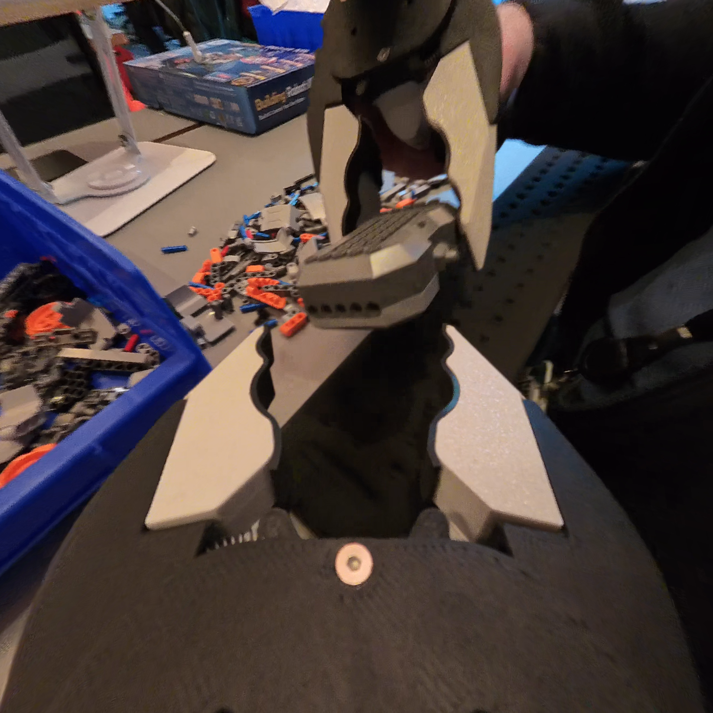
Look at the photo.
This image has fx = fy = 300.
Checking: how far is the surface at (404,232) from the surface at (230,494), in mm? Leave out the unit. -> 119
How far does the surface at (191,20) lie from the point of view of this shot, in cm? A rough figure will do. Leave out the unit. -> 255
